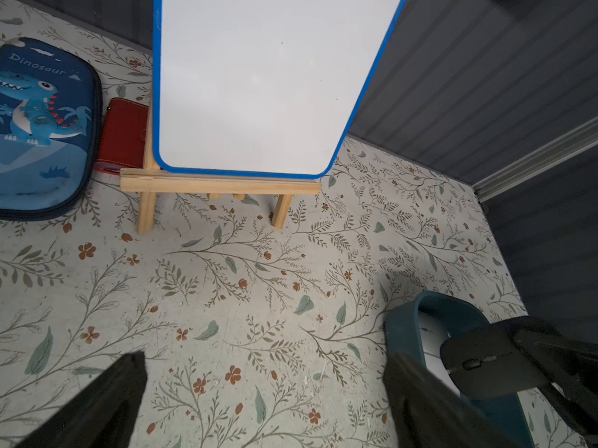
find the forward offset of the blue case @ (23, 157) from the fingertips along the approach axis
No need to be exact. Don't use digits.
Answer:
one hundred eighty-seven millimetres
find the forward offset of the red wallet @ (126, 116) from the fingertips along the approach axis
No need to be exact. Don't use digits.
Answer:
two hundred ninety-four millimetres
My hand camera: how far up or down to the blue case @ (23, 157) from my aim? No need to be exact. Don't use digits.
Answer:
up twenty-seven millimetres
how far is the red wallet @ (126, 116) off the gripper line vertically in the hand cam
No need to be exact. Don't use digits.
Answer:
up fifty-two millimetres
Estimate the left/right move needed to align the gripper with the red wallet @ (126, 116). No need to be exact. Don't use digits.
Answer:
left one hundred seventy-six millimetres
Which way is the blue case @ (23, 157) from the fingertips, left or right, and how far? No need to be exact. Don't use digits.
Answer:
left two hundred thirty-four millimetres
